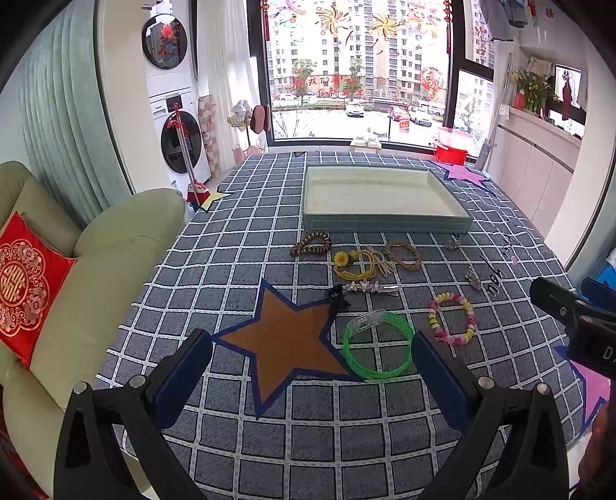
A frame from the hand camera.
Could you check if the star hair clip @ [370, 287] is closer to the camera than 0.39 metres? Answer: Yes
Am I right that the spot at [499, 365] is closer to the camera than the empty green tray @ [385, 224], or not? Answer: Yes
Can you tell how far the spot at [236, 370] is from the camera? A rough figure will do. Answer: That's 21 centimetres.
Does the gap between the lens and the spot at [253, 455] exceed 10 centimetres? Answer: Yes
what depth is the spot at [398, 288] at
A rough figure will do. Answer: I'd say 27 centimetres.
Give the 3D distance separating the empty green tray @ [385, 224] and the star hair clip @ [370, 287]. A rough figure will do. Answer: About 12 centimetres.
